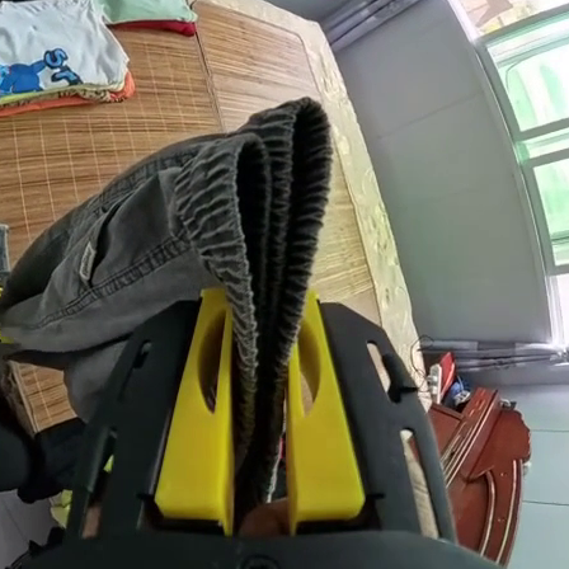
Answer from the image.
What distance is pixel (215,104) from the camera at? The camera is 1.14m from pixel (215,104).
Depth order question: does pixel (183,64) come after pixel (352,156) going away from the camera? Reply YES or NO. NO
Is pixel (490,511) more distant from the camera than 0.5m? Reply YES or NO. YES
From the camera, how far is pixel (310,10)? The depth is 2.21m.
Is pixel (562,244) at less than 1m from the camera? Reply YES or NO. NO
